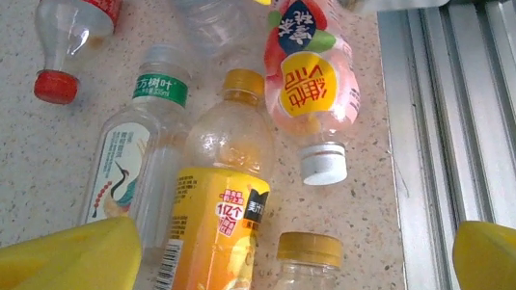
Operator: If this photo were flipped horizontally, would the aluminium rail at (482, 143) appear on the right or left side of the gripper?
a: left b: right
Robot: a: left
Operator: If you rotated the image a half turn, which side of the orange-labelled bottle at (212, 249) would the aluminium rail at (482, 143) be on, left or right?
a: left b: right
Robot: a: left
